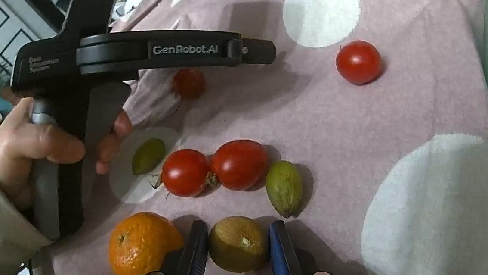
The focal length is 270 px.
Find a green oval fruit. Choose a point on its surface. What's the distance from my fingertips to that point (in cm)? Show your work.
Where the fingertips would meet: at (239, 233), depth ≈ 12.9 cm
Green oval fruit: at (283, 179), depth ≈ 12.6 cm
Forward = object depth - fingertip depth = 12.6 - 12.9 = -0.3 cm
Right of the fingertips ≈ 2.1 cm
Down from the fingertips ≈ -2.7 cm
Straight-line distance = √(forward² + right² + down²) = √((-0.3)² + 2.1² + (-2.7)²) = 3.4 cm
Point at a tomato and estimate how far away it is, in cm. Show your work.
Position in the image: (238, 163)
Opposite edges: (217, 178), (264, 148)
Size in the image = √((264 - 217)² + (178 - 148)²) = 56 px
Real size ≈ 3.0 cm
Distance = focal length · real size / size in the image = 270 · 3.0 / 56 = 14.5 cm
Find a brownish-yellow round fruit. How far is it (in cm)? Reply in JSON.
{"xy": [238, 245], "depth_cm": 10.8}
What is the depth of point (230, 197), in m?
0.15
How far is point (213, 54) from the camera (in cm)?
13.2
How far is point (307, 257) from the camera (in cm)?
9.2
